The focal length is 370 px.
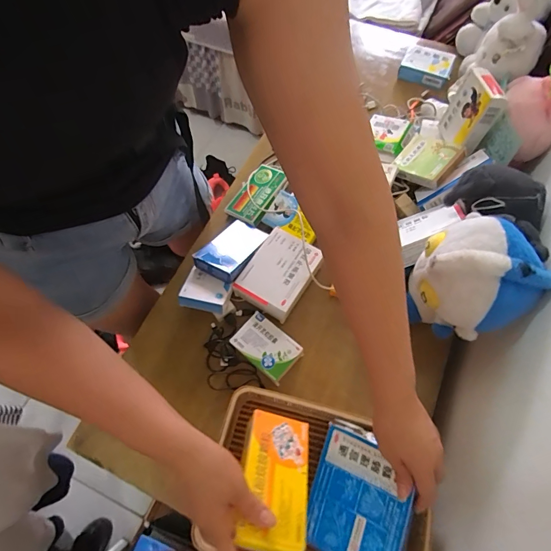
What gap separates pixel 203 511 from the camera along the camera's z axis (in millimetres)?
356

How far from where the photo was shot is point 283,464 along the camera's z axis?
43.2 cm

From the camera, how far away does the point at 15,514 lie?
1.742 ft

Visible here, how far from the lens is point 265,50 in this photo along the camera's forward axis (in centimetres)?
23.7

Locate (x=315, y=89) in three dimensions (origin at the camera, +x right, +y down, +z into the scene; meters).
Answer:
(0.027, -0.126, 0.253)

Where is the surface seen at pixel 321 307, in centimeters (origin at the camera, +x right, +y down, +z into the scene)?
(8.0, 5.5, 64.6)

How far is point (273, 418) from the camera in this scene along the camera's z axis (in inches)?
18.68

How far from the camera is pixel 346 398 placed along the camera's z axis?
58.5 centimetres

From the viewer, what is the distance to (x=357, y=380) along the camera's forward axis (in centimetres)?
59.1

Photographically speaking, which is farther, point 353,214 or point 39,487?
point 39,487

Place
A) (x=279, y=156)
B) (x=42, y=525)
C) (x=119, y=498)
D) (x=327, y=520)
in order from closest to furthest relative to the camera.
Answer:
(x=279, y=156) → (x=327, y=520) → (x=42, y=525) → (x=119, y=498)

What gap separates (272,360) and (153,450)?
26.3cm

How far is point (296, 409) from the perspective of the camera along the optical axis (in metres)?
0.554

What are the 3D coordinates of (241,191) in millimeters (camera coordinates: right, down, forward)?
(-68, -165, 735)

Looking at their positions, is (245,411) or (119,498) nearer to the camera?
(245,411)

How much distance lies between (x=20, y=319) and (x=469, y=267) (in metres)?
0.461

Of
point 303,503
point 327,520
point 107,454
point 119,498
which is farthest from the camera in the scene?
point 119,498

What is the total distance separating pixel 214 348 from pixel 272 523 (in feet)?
0.934

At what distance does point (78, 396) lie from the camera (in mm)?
333

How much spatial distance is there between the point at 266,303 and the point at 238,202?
22.2 cm

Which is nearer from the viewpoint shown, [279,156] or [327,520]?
[279,156]

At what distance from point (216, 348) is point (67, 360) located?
29.0 cm

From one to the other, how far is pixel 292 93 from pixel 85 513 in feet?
3.651
